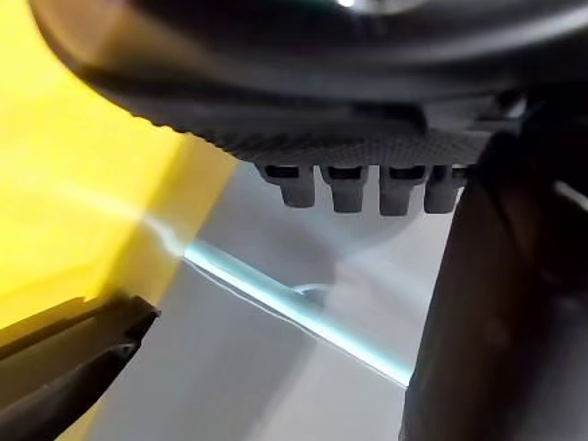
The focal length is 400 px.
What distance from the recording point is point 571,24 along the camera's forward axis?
0.133 feet

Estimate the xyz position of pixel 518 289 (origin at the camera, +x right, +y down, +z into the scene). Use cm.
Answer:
(2.6, 0.8, 4.3)

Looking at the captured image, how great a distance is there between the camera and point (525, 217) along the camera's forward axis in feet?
0.141

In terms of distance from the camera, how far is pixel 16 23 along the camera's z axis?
159mm

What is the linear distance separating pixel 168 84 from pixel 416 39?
1.24 inches

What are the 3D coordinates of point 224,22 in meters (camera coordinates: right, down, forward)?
(-0.007, -0.021, 0.048)

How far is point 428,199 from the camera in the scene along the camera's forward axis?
0.396 feet

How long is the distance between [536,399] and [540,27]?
0.138 feet

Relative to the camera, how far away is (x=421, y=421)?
0.197 feet

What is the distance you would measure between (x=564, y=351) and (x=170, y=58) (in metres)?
0.057

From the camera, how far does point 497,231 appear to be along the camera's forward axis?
47 millimetres

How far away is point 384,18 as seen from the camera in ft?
0.147

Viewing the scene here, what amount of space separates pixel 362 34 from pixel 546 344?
41mm

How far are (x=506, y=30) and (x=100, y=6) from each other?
1.77 inches

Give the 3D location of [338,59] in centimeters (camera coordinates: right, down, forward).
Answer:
(0.5, -1.8, 4.8)

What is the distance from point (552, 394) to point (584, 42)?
40mm

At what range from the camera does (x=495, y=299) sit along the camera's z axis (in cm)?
4.6

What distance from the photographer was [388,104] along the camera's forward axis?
53 mm
